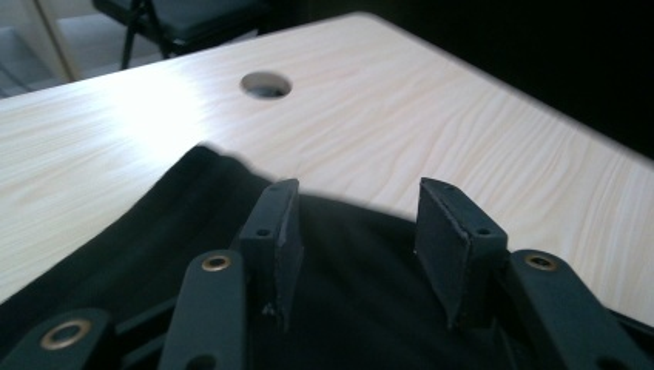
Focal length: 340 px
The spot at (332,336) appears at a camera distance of 7.0 inches.
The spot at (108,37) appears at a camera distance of 50.5 inches.
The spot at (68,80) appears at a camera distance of 48.8 inches.
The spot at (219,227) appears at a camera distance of 8.5 inches.
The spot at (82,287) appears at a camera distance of 7.0 inches.
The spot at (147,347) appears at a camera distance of 2.4 inches.
